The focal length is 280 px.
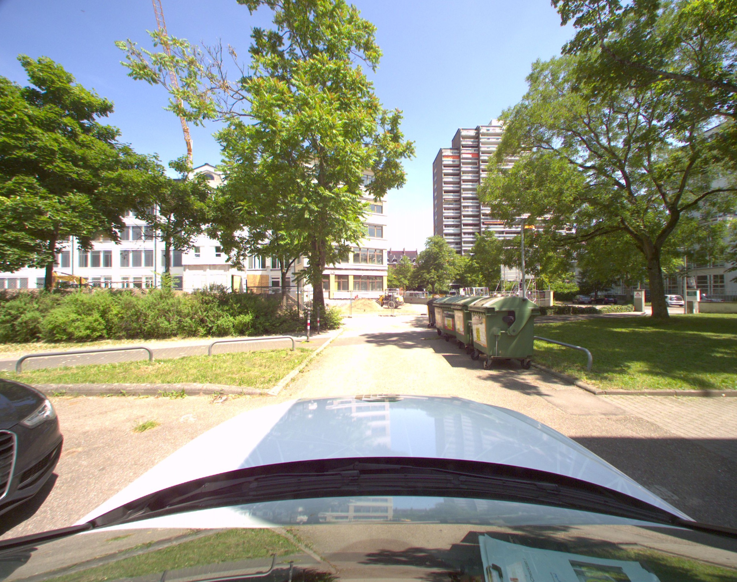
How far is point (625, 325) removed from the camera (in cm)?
1177

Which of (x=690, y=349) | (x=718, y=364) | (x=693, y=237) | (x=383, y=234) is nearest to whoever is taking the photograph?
(x=718, y=364)

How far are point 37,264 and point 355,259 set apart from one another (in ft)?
143

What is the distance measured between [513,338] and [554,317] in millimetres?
12959

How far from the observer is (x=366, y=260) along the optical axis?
1938 inches

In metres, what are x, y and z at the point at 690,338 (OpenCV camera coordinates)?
(9.29, 1.41, 8.10)

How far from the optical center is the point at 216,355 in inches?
266

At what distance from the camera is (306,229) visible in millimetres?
9773

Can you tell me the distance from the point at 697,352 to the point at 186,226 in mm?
16624

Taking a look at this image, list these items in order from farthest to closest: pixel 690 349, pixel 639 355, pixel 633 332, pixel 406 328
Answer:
pixel 406 328, pixel 633 332, pixel 690 349, pixel 639 355

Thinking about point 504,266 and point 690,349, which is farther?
point 504,266

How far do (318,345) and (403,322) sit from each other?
8.95 metres

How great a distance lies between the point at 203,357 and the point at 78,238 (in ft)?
33.1

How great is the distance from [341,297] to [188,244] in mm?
29365

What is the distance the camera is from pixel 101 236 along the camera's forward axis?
1042cm

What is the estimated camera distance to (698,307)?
20.5 m

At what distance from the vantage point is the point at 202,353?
7193 mm

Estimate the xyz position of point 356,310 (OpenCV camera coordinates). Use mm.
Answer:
(-1864, 2231, 30067)

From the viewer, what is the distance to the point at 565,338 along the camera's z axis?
8.34m

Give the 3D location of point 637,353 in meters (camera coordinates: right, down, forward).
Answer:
(5.80, 1.41, 6.07)

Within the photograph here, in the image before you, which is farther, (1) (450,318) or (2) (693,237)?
(2) (693,237)

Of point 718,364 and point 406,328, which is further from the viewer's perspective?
point 406,328

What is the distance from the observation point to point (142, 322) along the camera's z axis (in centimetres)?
986
